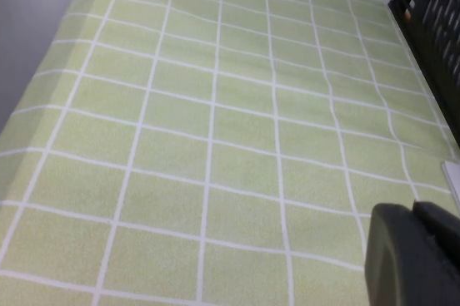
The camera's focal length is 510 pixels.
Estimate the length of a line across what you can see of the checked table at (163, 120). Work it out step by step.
Physical size ~ 35.0 cm
Edge pixels: (8, 119), (445, 122)
Size in pixels = sqrt((445 - 8)**2 + (122 - 119)**2) = 437 px
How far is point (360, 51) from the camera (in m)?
0.504
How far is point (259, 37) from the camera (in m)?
0.478
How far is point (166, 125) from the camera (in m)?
0.347
